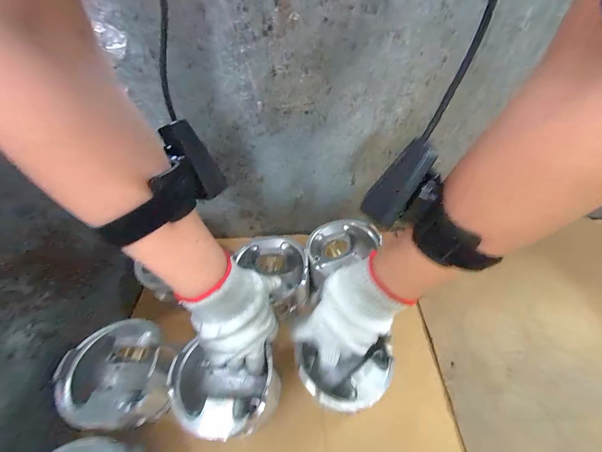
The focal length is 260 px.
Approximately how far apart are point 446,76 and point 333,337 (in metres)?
0.326

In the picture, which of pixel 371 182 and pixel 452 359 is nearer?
pixel 452 359

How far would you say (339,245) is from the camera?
1.434 feet

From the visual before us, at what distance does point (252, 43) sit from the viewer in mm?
290

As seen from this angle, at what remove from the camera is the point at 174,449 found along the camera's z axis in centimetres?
32.0

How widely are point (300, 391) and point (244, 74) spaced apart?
41.4 centimetres

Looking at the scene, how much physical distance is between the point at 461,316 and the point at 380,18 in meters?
0.391

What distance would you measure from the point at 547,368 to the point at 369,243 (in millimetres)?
274

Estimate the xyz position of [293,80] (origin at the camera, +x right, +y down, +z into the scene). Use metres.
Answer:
(-0.009, -0.177, 0.319)

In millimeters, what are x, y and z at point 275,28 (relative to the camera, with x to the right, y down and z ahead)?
(-28, -210, 280)

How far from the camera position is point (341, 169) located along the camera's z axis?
41.7 centimetres

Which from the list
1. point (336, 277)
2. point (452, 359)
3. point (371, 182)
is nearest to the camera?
point (336, 277)

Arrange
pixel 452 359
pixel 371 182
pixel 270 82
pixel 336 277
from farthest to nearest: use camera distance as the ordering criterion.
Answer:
pixel 371 182
pixel 452 359
pixel 270 82
pixel 336 277

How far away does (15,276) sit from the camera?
0.871 ft

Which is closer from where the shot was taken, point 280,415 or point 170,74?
point 170,74

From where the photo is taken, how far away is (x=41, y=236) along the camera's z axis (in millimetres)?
286

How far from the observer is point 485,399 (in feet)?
1.080

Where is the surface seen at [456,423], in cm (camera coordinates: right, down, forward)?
(18.7, 23.8, 31.6)

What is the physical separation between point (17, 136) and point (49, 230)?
21.6 centimetres

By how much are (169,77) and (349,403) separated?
1.358ft

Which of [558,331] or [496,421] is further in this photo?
[558,331]

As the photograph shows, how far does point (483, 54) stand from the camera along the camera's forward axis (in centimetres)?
29.4

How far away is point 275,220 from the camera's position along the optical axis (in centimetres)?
50.4
